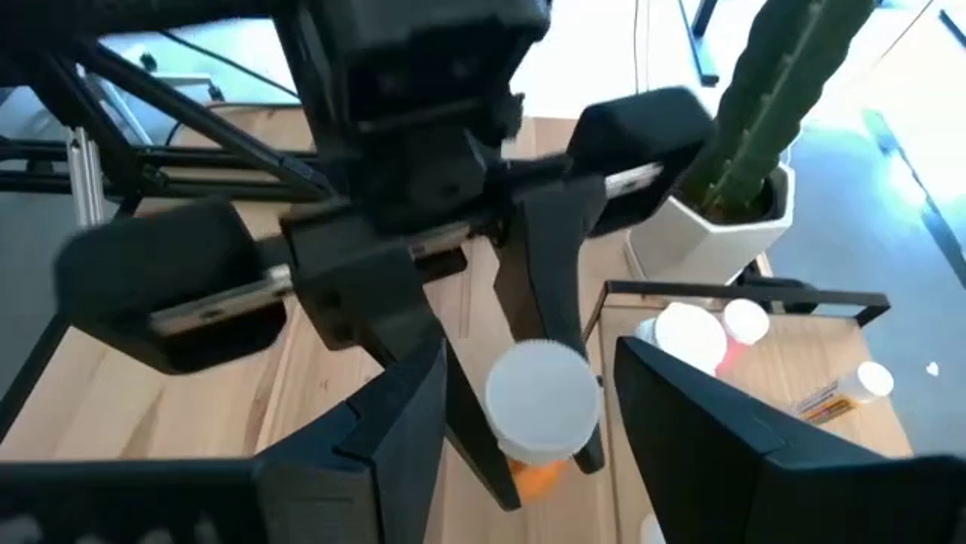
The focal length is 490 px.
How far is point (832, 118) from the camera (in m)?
2.06
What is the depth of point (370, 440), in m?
0.06
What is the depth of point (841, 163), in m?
1.91
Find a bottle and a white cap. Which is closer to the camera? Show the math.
Bottle: pixel (686, 333), depth ≈ 26.5 cm
White cap: pixel (541, 395), depth ≈ 10.6 cm
Compare the depths: 10.6 < 26.5
Closer to the camera: white cap
